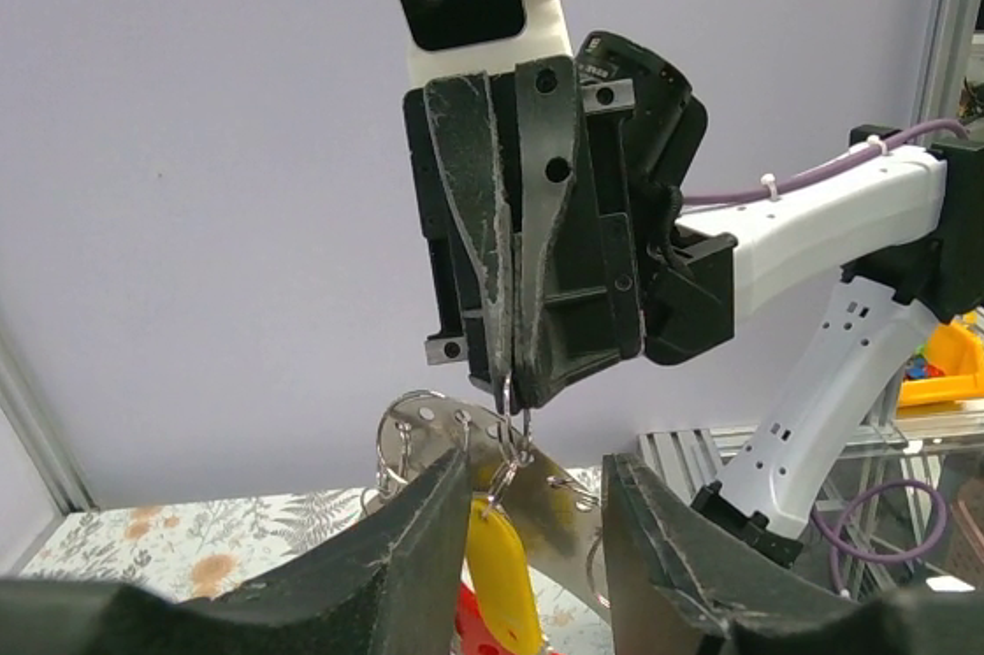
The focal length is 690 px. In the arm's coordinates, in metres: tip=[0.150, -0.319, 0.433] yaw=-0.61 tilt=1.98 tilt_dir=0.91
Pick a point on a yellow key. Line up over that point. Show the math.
Yellow key: at (496, 552)
Going straight down, the gripper lands at: (541, 549)
Gap right in the image ≈ -0.010 m
Gap up in the image ≈ -0.001 m
Image right, in the arm's axes = (cos(yaw), sin(yaw)) = (cos(-0.61), sin(-0.61)) = (0.820, -0.573)
Image up, in the arm's axes = (-sin(yaw), cos(yaw)) = (0.573, 0.820)
Move = gap right × image right + gap up × image up = -0.010 × (0.820, -0.573) + (-0.001) × (0.573, 0.820) = (-0.009, 0.005) m
New position = tip + move = (0.150, -0.319) + (-0.009, 0.005) = (0.141, -0.314) m
Length of the move = √((-0.009)² + 0.005²) = 0.010 m
Lined up before the move (within 0.02 m)? 0.010 < 0.02, so yes
